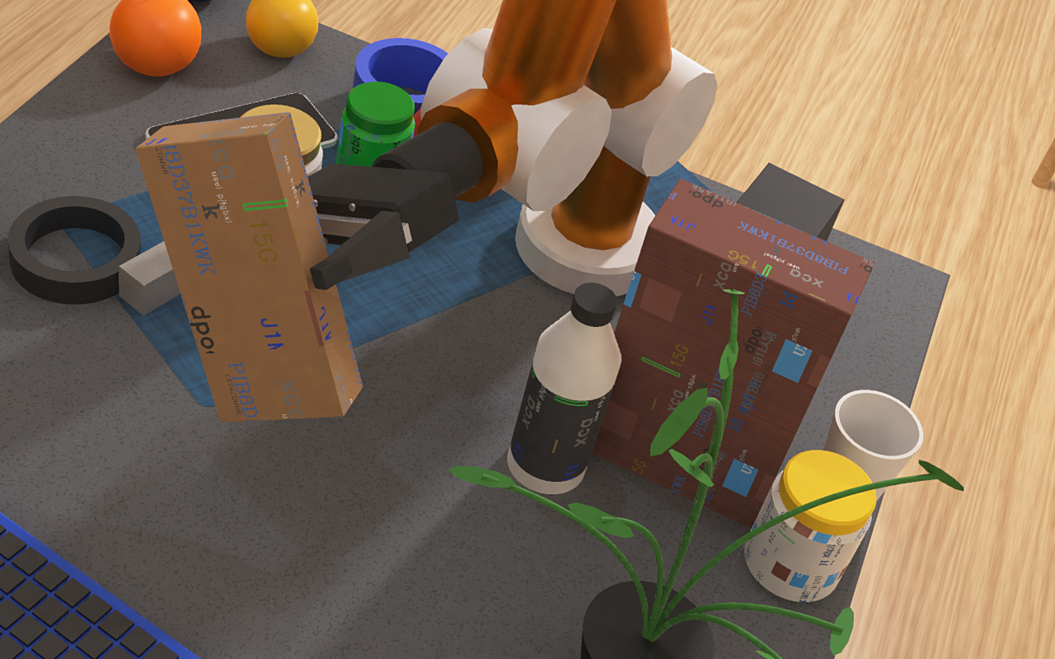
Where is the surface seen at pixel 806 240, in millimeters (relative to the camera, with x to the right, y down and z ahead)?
(190, -60, 1040)

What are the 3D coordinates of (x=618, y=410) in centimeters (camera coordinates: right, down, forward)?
(6.8, 6.1, 113.8)

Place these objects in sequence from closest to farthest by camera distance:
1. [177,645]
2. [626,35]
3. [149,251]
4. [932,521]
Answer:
1. [177,645]
2. [626,35]
3. [149,251]
4. [932,521]

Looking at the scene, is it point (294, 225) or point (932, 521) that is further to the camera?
point (932, 521)

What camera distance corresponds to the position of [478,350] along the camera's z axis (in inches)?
48.61

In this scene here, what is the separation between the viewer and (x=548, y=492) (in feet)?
3.743

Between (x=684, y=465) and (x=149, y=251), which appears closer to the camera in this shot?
(x=684, y=465)

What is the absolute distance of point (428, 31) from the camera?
104.48 inches

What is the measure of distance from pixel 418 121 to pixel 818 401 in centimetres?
42.1

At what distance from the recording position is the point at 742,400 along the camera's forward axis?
1.080 m

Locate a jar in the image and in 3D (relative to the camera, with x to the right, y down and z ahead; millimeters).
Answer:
(814,535), at (199, 143, 1058)

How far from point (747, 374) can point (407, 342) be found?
29.9 cm

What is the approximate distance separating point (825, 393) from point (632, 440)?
0.694 feet

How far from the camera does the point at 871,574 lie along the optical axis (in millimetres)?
1979

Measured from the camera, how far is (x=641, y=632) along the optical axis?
0.976 meters

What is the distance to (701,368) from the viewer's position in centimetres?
107.8

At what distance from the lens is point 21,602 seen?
978mm

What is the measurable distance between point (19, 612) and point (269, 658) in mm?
161
